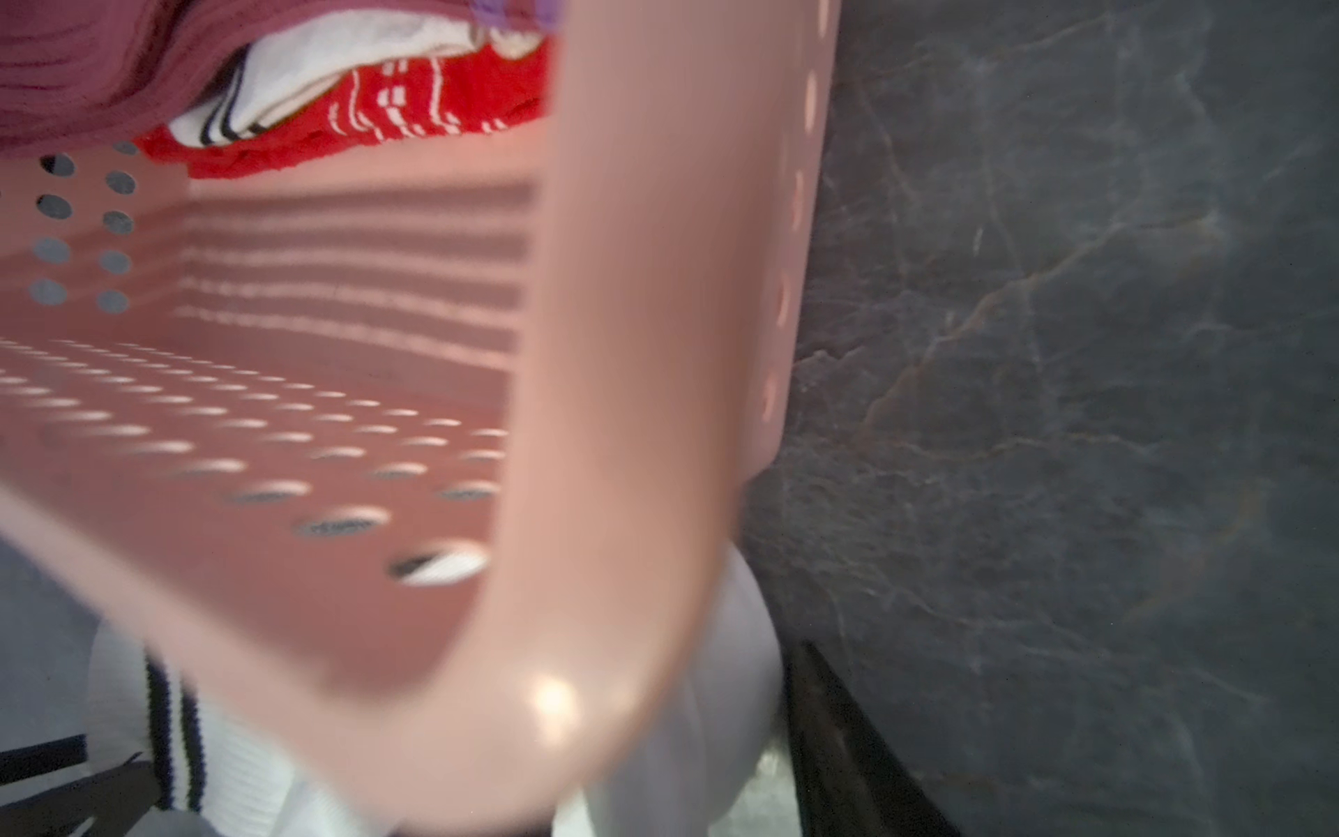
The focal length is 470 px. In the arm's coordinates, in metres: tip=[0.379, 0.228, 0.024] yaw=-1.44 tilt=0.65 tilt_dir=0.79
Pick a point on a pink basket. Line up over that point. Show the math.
Pink basket: pixel (304, 318)
Going straight down, the gripper lands at: (697, 649)
Offset right in the image ≈ -0.150 m
Offset up in the image ≈ 0.081 m
Image right, in the arm's axes = (cos(yaw), sin(yaw)) = (cos(-1.44), sin(-1.44)) = (0.130, -0.991)
Image up, in the arm's axes = (-sin(yaw), cos(yaw)) = (0.991, 0.130)
Move = offset right × image right + offset up × image up = -0.150 × (0.130, -0.991) + 0.081 × (0.991, 0.130) = (0.061, 0.159) m
New position = tip + move = (0.379, 0.228) + (0.061, 0.159) = (0.440, 0.387) m
Distance to move = √(0.061² + 0.159²) = 0.170 m
Lined up before the move (within 0.02 m)? 0.170 ≥ 0.02, so no
